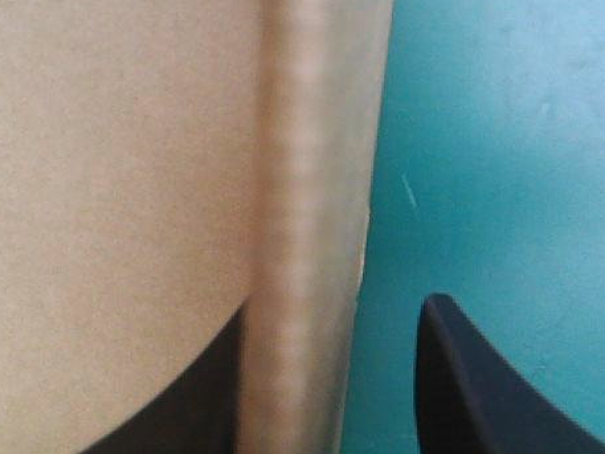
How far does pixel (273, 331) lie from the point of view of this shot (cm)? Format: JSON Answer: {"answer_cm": 10.5}
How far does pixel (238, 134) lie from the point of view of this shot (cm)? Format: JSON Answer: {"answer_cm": 14.9}
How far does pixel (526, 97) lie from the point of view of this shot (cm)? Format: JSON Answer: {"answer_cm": 13.7}
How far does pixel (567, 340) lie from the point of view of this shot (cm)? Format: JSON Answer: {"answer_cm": 15.6}
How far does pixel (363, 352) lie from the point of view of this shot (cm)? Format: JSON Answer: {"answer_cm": 16.5}
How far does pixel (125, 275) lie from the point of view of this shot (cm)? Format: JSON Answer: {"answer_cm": 16.7}
